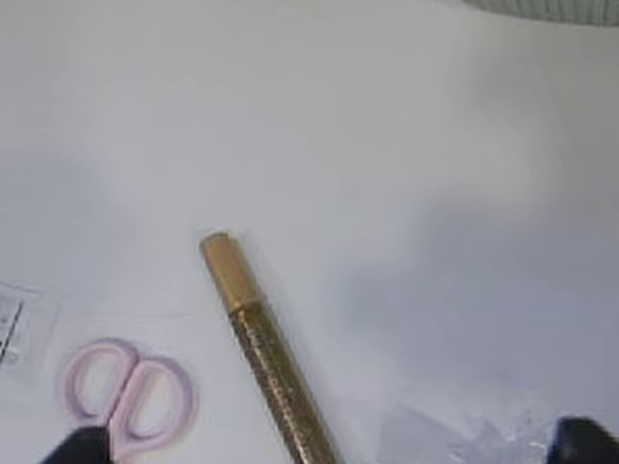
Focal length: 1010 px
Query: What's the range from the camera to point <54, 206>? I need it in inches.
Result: 16.6 inches
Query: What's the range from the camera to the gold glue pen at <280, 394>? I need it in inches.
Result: 14.4 inches
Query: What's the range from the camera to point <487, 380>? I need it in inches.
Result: 14.2 inches
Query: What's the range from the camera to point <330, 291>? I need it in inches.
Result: 15.1 inches
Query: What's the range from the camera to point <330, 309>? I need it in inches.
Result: 15.0 inches
